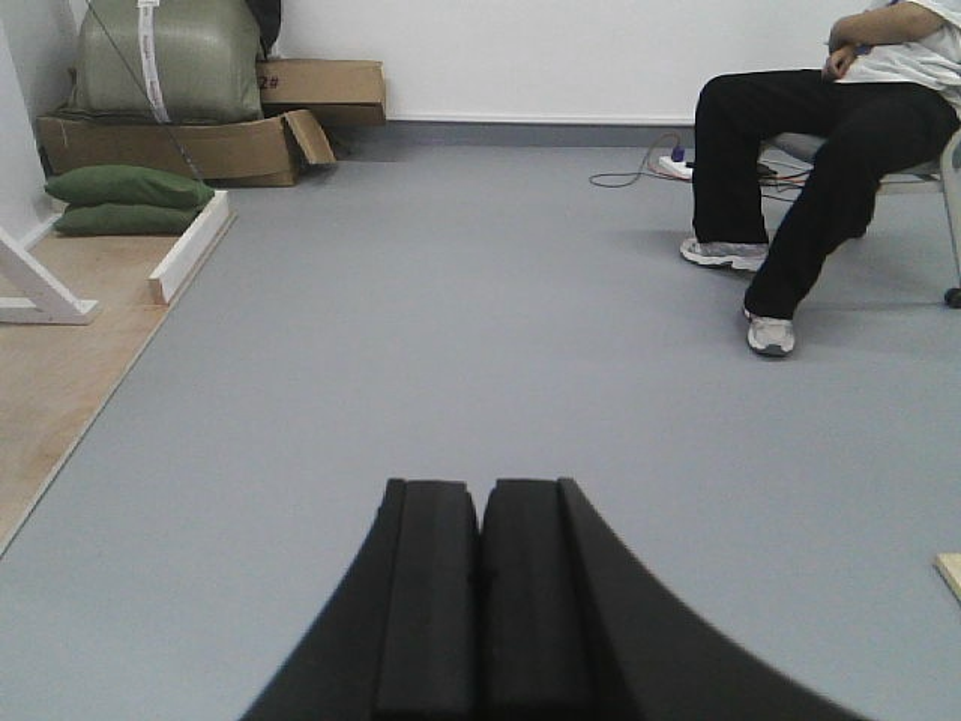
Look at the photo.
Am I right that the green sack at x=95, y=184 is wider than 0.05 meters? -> Yes.
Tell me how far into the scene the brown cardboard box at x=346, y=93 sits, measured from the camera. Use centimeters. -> Approximately 285.5 centimeters.
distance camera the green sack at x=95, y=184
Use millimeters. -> Approximately 2272 millimeters.
